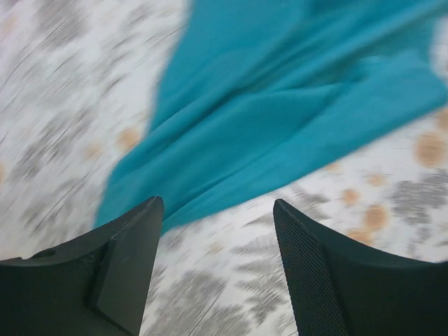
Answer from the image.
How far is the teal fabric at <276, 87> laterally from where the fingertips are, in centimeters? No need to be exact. 6 cm to the right
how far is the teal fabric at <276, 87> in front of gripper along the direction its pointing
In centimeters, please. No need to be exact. 18 cm
